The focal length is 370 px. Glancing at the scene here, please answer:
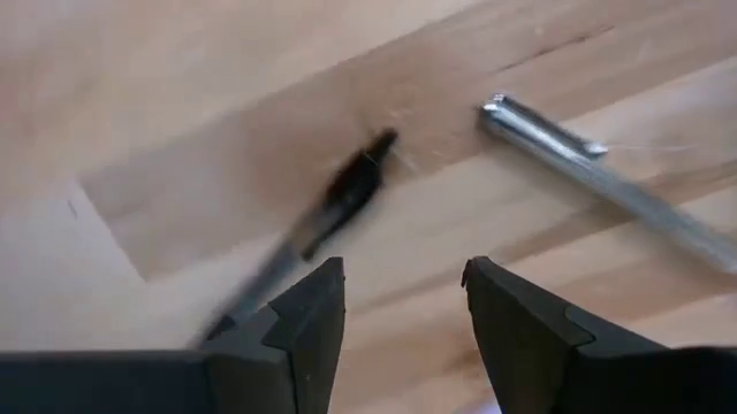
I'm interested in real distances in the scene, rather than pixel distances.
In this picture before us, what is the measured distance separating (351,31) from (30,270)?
150 millimetres

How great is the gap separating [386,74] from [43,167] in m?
0.123

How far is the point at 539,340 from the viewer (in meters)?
0.067

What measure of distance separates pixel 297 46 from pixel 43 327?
0.497ft

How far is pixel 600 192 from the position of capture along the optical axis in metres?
0.132

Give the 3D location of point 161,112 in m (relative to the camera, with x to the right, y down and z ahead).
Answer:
(-0.071, -0.032, 0.123)

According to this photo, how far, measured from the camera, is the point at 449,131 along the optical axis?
125mm

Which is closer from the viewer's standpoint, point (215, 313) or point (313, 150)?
point (313, 150)

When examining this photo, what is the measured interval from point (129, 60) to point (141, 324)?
3.97 inches

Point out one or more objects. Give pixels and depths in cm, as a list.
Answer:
- dark screwdriver (340, 197): 13.1 cm

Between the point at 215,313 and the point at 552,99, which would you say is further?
the point at 215,313

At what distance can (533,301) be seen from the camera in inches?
2.94

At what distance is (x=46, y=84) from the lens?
120 mm

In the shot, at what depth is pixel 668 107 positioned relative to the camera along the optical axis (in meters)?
0.123

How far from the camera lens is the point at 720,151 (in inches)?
5.00

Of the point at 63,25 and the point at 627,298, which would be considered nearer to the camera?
the point at 63,25

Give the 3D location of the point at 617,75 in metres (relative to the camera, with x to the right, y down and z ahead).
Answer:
(0.078, -0.043, 0.119)

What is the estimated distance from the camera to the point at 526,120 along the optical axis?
0.121 meters
